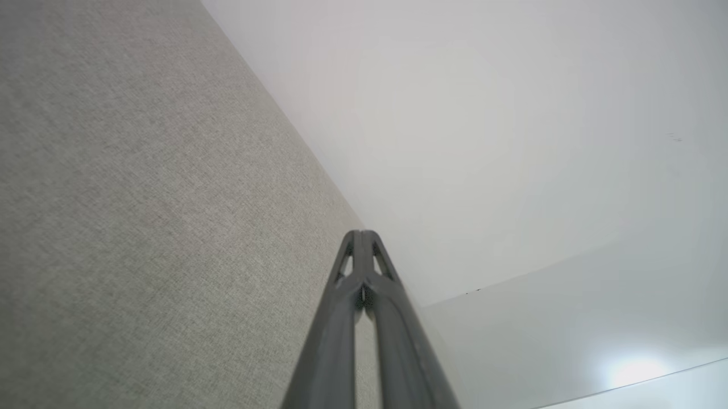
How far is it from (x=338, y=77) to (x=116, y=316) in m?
0.509

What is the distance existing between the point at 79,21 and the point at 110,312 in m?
0.204

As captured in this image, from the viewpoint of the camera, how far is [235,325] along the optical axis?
188 mm

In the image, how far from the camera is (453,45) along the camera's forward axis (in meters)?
0.497

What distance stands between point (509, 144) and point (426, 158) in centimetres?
17.4

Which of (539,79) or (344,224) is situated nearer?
(344,224)

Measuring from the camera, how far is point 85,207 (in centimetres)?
14.4

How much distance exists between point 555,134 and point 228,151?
0.600 m

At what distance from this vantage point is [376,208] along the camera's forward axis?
0.703 meters

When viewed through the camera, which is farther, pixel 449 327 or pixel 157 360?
pixel 449 327

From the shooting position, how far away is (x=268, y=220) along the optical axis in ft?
0.855

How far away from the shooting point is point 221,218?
216mm

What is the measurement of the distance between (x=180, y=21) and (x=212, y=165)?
0.188 metres

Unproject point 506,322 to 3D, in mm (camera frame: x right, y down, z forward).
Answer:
(469, 418, 903)

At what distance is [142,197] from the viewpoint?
173mm

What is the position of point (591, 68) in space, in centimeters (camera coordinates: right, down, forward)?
(40.1, -22.0, 47.8)

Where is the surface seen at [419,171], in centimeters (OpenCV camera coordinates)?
(13.0, -5.1, 64.2)

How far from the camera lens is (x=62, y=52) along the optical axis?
0.168 meters

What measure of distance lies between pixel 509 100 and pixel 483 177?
0.565 feet

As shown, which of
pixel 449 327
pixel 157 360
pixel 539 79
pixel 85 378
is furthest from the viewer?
pixel 449 327

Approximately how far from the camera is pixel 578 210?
25.89 inches

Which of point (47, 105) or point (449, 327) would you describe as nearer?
point (47, 105)

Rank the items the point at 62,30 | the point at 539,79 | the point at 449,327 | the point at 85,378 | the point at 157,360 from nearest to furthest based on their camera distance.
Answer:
the point at 85,378 < the point at 157,360 < the point at 62,30 < the point at 539,79 < the point at 449,327
